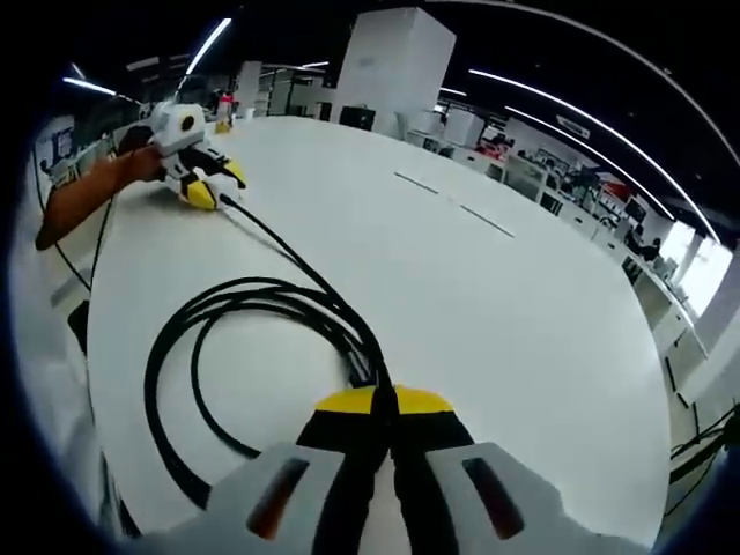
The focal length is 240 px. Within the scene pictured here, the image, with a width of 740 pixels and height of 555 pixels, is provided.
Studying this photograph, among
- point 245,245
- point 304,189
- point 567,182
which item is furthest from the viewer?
point 567,182

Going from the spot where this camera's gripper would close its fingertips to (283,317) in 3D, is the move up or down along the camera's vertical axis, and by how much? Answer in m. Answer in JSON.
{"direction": "up", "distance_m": 0.030}

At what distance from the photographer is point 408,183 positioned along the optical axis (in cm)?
48.8

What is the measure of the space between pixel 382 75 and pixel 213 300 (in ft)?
11.385

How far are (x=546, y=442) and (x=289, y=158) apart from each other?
0.625 metres

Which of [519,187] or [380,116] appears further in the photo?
[380,116]

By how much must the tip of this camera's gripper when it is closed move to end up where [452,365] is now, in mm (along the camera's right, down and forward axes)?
(39, 6, 37)

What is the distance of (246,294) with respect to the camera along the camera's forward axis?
0.159 m

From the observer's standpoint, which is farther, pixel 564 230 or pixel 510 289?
pixel 564 230

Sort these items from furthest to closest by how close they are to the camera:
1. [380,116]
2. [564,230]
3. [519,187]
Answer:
[380,116] → [519,187] → [564,230]

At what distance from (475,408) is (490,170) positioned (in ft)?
8.341

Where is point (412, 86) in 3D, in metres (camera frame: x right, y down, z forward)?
(0.381, -2.651, 2.491)

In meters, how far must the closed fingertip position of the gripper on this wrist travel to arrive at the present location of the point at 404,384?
0.021

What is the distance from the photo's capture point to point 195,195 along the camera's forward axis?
0.721 ft

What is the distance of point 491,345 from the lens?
0.188m

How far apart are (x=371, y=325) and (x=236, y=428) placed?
4.63 inches

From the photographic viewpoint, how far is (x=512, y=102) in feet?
13.527

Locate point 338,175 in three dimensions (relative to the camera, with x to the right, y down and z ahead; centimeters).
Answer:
(-8.8, -20.6, 43.3)

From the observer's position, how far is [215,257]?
0.189 metres

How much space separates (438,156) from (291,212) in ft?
3.094

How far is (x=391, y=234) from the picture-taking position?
0.290 m

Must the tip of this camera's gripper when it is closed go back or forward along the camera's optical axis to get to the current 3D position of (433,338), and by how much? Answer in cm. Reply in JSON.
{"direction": "forward", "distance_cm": 5.4}

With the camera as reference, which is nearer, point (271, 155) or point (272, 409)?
point (272, 409)

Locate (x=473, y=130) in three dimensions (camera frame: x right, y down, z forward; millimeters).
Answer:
(961, -1634, 2121)

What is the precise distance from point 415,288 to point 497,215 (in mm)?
377

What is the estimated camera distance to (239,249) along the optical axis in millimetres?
206

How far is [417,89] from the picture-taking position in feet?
8.508
